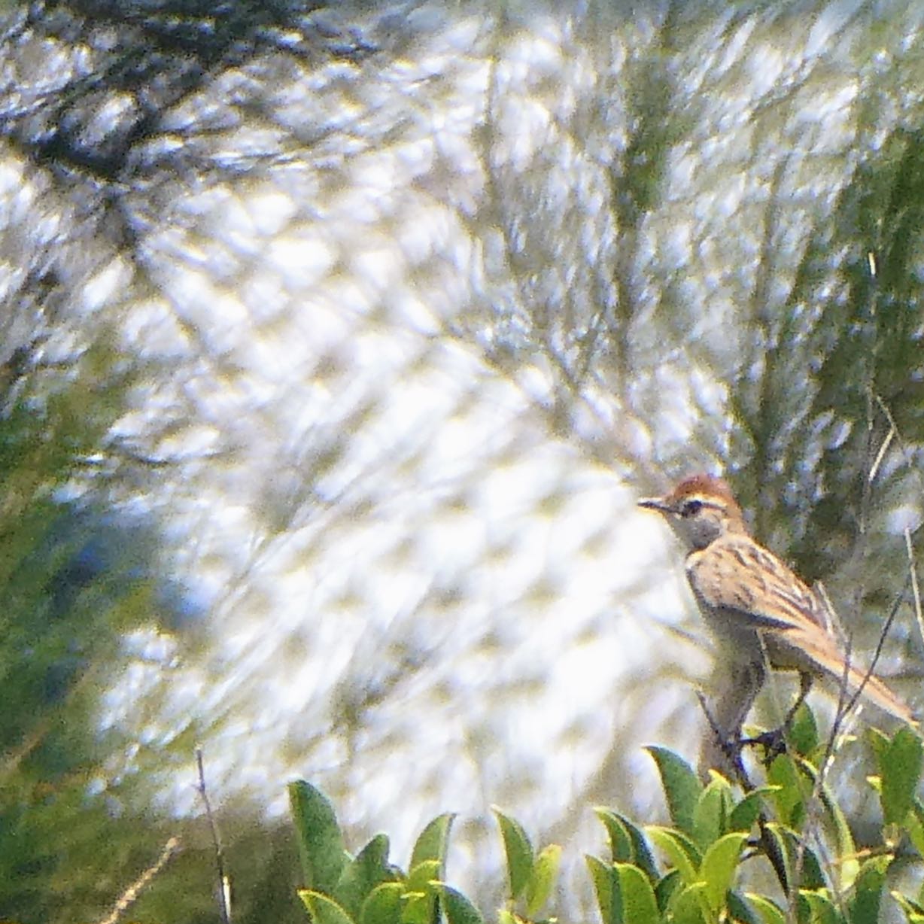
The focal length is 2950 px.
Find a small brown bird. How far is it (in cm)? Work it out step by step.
Pixel: (758, 606)
Edges: (669, 491), (904, 722)
Size in the image = sqrt((904 - 669)^2 + (722 - 491)^2) = 330 px
True size: about 19.9 cm
Distance = focal length * true size / size in the image = 2950 * 19.9 / 330 = 177.9 cm
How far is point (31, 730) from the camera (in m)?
1.59
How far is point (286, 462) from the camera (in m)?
1.78
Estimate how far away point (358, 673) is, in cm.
174.9
